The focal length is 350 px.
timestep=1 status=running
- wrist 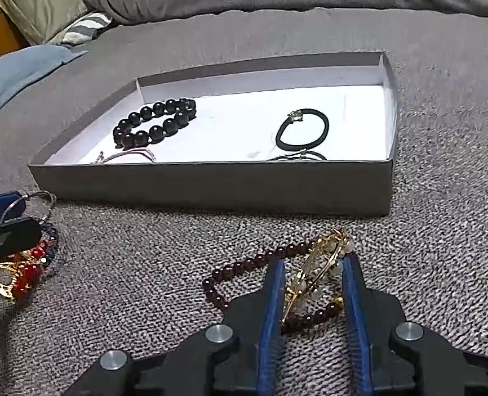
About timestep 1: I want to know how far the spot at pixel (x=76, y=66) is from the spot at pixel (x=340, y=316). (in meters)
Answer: Approx. 0.83 m.
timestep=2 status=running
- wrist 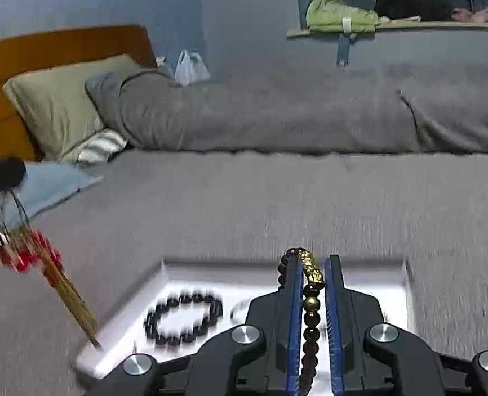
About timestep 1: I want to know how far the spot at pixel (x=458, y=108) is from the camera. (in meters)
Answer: Approx. 0.25 m.
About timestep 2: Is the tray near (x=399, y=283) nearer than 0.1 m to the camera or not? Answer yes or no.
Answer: No.
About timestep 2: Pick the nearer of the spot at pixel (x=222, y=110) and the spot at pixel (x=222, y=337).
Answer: The spot at pixel (x=222, y=337).
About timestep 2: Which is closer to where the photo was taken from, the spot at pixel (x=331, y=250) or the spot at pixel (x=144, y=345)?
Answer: The spot at pixel (x=144, y=345).
